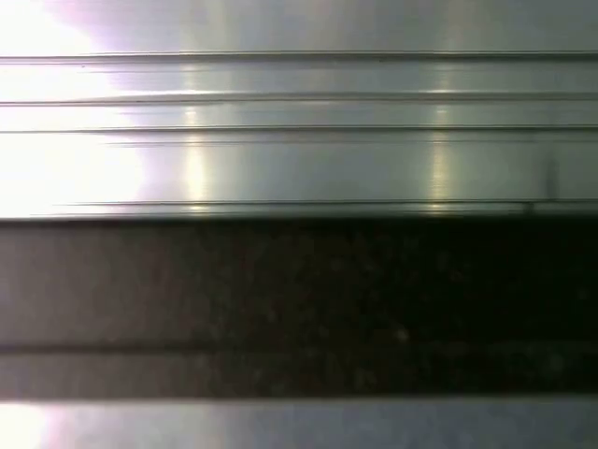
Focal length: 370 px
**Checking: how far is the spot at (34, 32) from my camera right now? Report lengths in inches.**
7.5

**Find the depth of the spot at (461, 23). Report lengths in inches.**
7.5

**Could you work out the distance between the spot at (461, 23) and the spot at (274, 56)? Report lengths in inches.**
3.9

